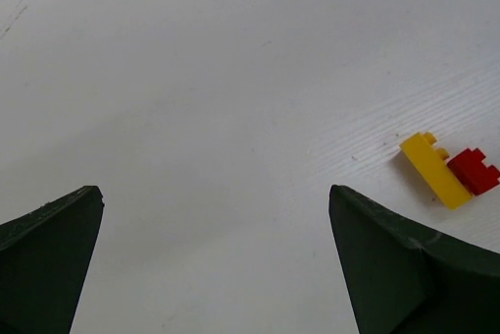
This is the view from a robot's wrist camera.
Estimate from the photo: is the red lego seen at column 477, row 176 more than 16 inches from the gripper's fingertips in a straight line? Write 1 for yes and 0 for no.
0
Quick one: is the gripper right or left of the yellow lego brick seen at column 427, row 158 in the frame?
left
